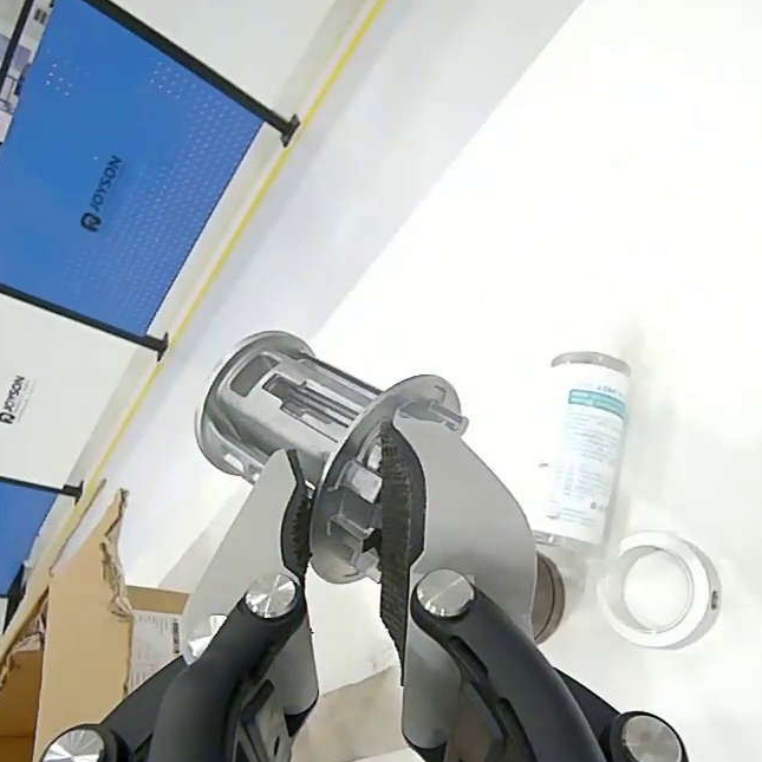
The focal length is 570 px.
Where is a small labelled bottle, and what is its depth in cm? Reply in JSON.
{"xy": [587, 448], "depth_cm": 26.0}
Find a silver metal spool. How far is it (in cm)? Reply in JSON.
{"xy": [267, 404], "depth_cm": 15.9}
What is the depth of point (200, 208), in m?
2.785
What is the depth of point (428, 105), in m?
1.862
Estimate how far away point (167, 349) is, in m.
3.341
